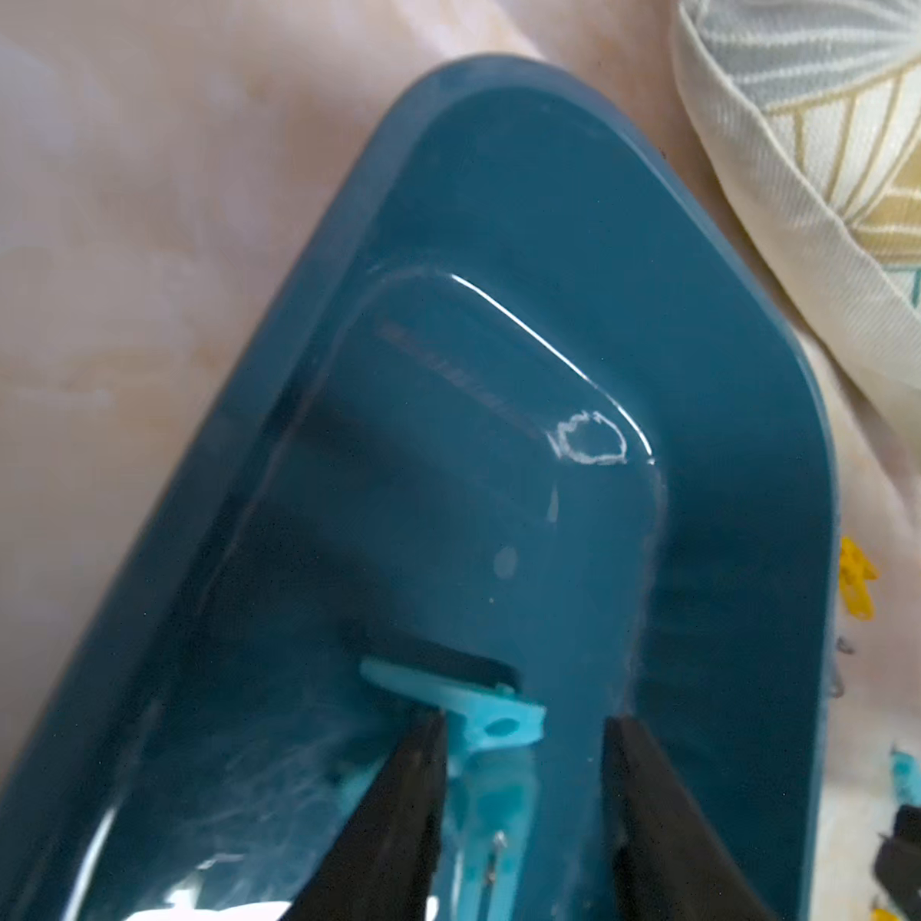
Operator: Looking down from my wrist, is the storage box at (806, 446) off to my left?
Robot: no
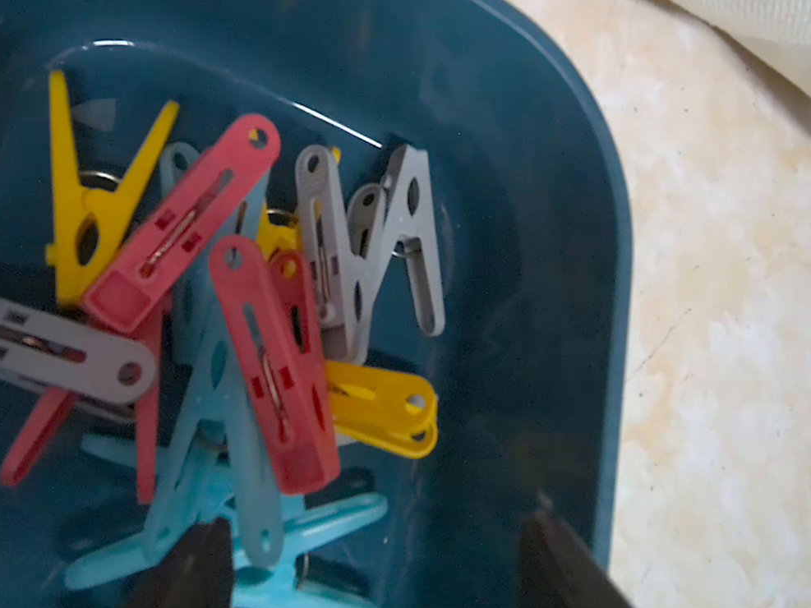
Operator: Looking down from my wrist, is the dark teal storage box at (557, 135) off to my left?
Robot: no
